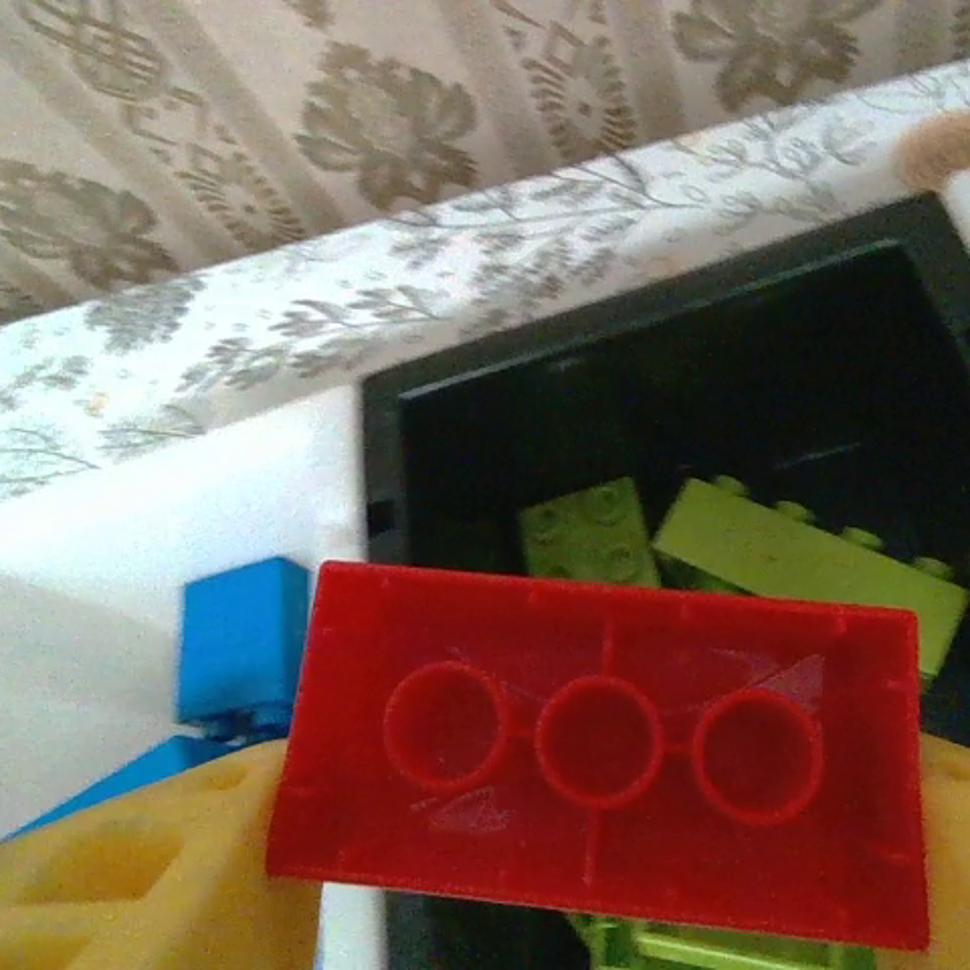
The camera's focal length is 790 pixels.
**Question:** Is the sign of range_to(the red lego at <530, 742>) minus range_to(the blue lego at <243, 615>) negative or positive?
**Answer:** Negative.

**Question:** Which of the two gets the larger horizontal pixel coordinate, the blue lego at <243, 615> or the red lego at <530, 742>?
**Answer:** The red lego.

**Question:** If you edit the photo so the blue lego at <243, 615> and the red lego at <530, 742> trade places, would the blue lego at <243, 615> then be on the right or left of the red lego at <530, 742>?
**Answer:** Right.

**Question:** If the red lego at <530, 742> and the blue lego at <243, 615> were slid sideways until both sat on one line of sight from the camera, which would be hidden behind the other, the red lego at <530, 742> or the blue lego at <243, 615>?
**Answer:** The blue lego.

